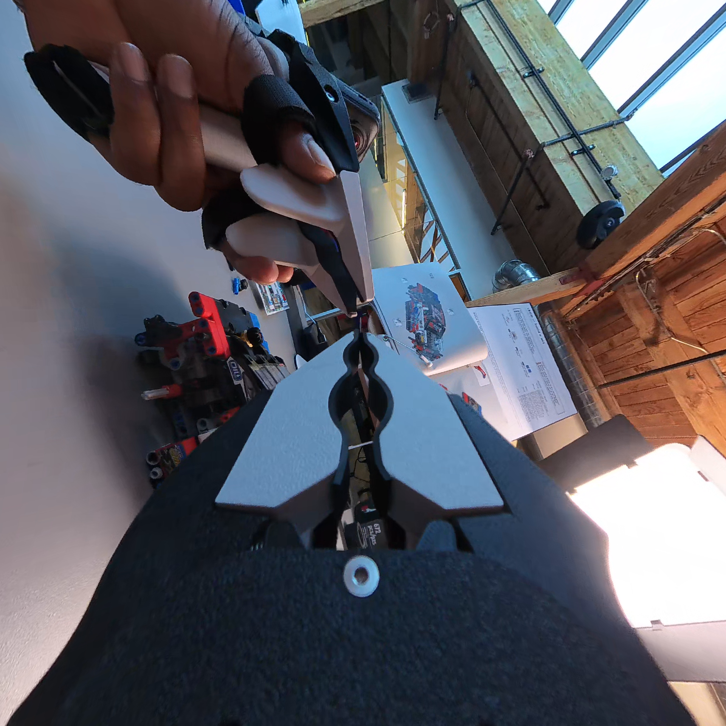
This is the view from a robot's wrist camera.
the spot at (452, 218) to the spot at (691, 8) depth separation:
1.79 m
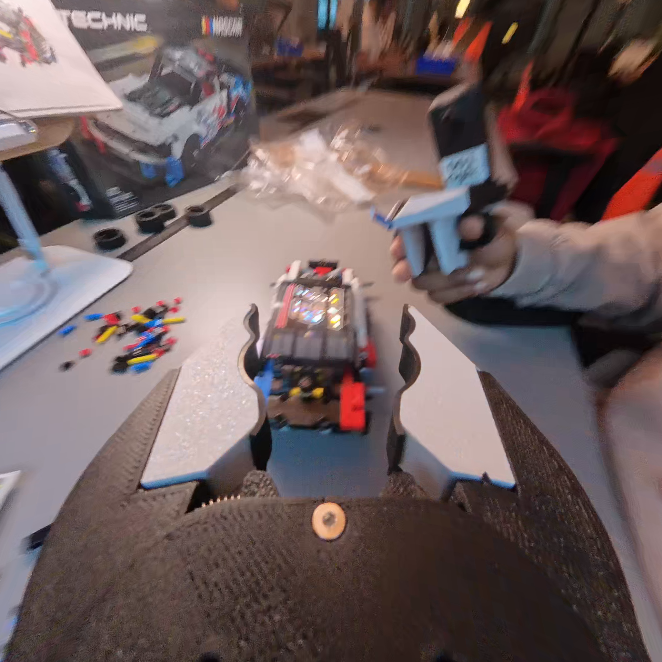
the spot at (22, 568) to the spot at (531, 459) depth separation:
0.11 m
